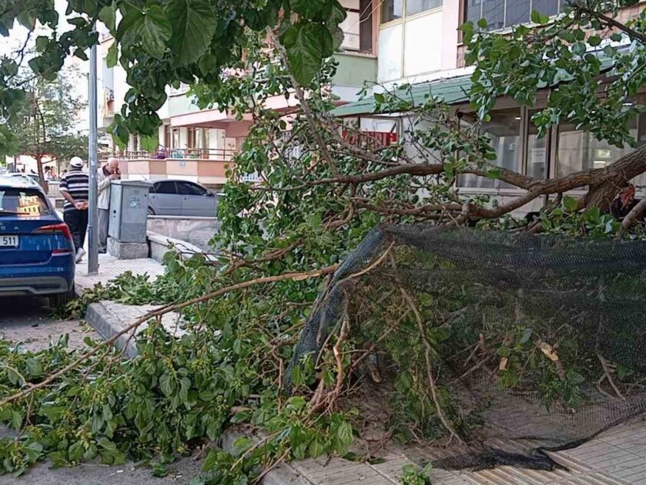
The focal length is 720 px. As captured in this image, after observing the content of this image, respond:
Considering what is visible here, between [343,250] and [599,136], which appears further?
[599,136]

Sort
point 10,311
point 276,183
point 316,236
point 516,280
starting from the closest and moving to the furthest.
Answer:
1. point 516,280
2. point 316,236
3. point 276,183
4. point 10,311

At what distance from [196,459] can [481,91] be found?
4190mm

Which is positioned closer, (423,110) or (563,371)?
(563,371)

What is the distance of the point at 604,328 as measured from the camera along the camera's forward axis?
13.2ft

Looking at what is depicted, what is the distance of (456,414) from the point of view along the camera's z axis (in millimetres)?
4265

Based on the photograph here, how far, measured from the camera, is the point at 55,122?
90.1 feet

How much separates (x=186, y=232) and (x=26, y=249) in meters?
8.73

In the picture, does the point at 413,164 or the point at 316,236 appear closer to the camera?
the point at 316,236

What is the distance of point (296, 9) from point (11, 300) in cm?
853

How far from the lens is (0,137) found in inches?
200

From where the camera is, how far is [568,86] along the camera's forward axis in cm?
672

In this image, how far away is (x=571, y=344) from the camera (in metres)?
4.04

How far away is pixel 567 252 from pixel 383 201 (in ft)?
8.11

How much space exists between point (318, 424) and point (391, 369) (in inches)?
22.5

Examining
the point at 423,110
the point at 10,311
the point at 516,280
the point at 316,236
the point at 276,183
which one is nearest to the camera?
the point at 516,280

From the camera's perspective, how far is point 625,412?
4.23 m

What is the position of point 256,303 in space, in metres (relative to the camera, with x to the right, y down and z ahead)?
(-0.47, 0.43, 5.13)

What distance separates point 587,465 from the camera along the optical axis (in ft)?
13.6

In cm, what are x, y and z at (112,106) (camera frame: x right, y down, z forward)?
(-1018, -661, 3574)

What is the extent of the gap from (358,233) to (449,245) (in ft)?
4.67

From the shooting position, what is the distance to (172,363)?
15.9 feet

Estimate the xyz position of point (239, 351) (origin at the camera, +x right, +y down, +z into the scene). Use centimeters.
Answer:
(-55, 72, 482)
